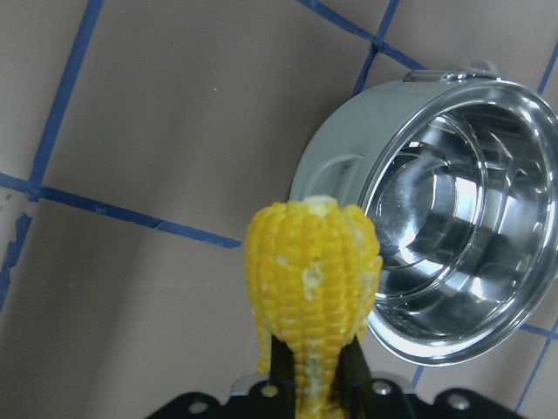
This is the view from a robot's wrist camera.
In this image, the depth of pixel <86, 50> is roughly 31.6cm.
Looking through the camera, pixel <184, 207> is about 37.1cm away.
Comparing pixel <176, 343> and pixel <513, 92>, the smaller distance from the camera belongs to pixel <513, 92>.
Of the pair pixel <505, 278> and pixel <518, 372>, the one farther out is pixel <518, 372>.
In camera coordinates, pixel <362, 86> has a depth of 41.1cm.
